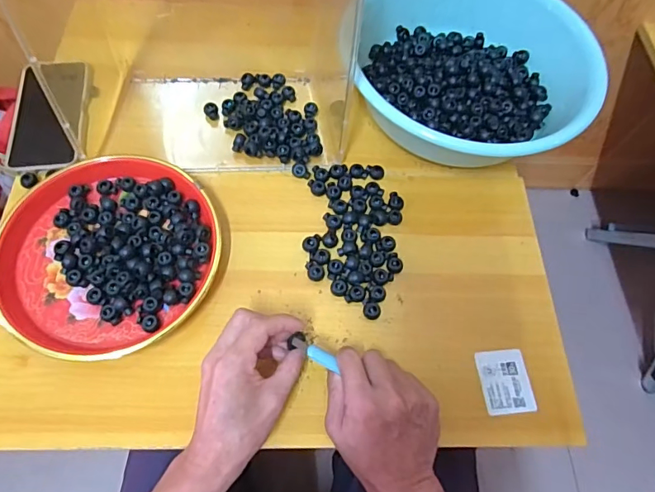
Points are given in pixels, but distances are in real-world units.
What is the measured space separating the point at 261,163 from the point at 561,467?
78.4cm

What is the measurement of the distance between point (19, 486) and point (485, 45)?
3.358ft

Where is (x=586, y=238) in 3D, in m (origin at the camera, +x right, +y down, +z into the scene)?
(0.595, -0.019, 1.093)

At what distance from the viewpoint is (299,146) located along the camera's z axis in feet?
1.80

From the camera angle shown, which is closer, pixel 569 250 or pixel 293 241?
pixel 293 241

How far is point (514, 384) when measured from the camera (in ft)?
1.54

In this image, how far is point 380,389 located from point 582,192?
95.1 cm

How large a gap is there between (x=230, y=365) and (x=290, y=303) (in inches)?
4.85

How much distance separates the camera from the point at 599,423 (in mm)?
995

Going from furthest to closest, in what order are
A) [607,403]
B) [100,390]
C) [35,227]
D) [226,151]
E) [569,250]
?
1. [569,250]
2. [607,403]
3. [226,151]
4. [35,227]
5. [100,390]

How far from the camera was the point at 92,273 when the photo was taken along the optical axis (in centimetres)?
46.9

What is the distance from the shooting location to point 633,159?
0.97m

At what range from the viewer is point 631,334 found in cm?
98.7

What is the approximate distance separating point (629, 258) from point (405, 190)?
0.83m

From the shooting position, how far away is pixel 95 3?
24.57 inches

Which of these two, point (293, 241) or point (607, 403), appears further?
point (607, 403)

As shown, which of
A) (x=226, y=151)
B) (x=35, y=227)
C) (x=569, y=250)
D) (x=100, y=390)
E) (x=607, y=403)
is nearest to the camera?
(x=100, y=390)

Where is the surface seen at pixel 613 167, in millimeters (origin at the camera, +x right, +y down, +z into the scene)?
(622, -173, 1031)

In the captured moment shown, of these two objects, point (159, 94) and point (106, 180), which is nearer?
point (106, 180)

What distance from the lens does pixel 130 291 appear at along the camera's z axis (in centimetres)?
45.9

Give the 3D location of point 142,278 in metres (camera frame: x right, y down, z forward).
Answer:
(-0.185, 0.031, 0.463)

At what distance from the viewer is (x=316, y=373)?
1.508ft

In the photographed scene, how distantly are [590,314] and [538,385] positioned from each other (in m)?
0.68
